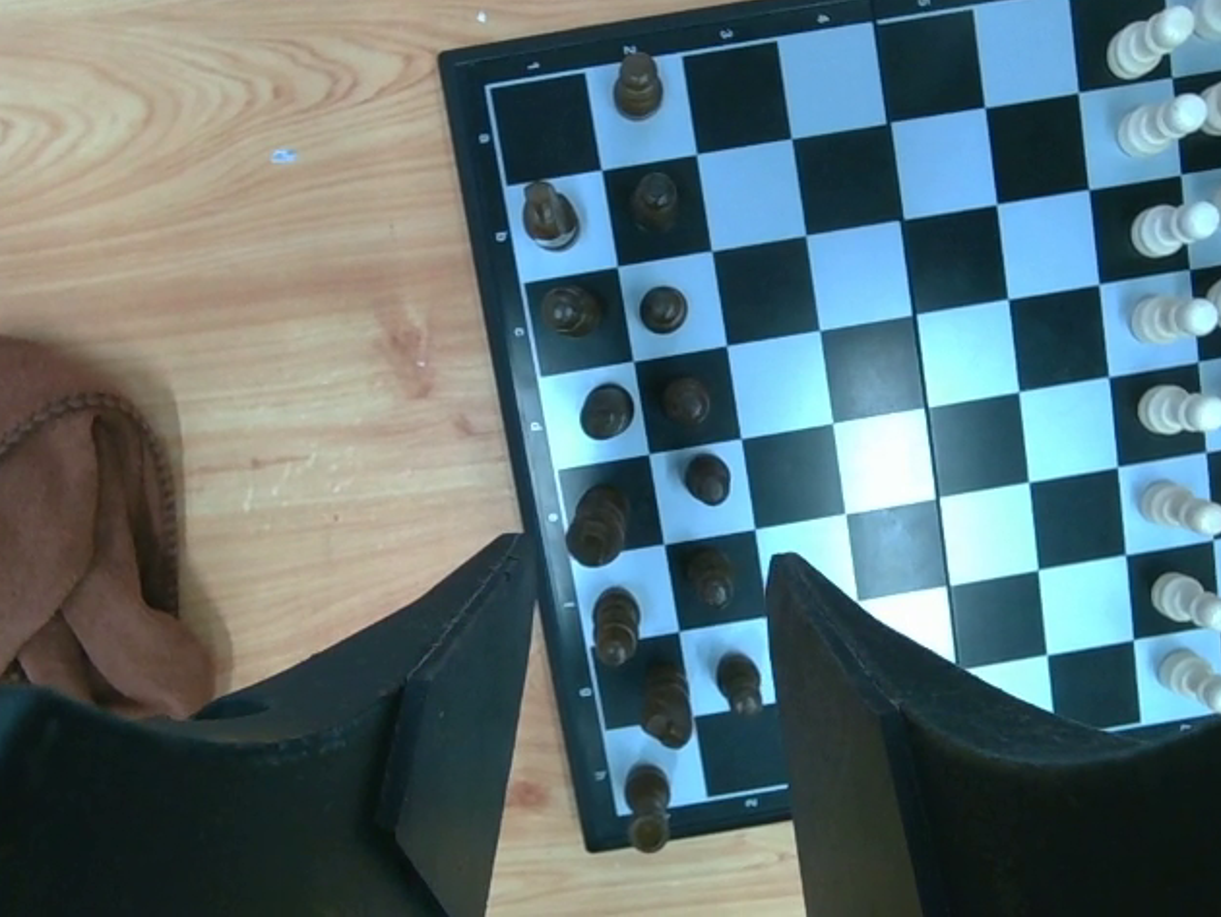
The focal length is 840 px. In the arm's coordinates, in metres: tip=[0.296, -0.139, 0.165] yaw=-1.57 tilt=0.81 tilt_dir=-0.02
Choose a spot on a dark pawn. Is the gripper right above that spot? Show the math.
Dark pawn: pixel (646, 780)
Going straight down, the gripper lands at: (644, 487)
Error right in the image ≈ 0.003 m
Error up in the image ≈ -0.103 m
Image right, in the arm's axes = (cos(yaw), sin(yaw)) = (cos(-1.57), sin(-1.57)) = (0.001, -1.000)
Image up, in the arm's axes = (-sin(yaw), cos(yaw)) = (1.000, 0.001)
Move = error right × image right + error up × image up = 0.003 × (0.001, -1.000) + (-0.103) × (1.000, 0.001) = (-0.103, -0.003) m
New position = tip + move = (0.296, -0.139) + (-0.103, -0.003) = (0.193, -0.142) m
Distance to move = √((-0.103)² + (-0.003)²) = 0.103 m
Lined up (within 0.02 m)? 0.103 ≥ 0.02, so no
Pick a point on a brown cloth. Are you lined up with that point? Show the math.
Brown cloth: pixel (6, 576)
Going straight down, the gripper lands at: (644, 487)
Error right in the image ≈ -0.198 m
Error up in the image ≈ -0.029 m
Image right, in the arm's axes = (cos(yaw), sin(yaw)) = (cos(-1.57), sin(-1.57)) = (0.001, -1.000)
Image up, in the arm's axes = (-sin(yaw), cos(yaw)) = (1.000, 0.001)
Move = error right × image right + error up × image up = -0.198 × (0.001, -1.000) + (-0.029) × (1.000, 0.001) = (-0.029, 0.198) m
New position = tip + move = (0.296, -0.139) + (-0.029, 0.198) = (0.267, 0.059) m
Distance to move = √((-0.029)² + 0.198²) = 0.200 m
Lined up (within 0.02 m)? 0.200 ≥ 0.02, so no
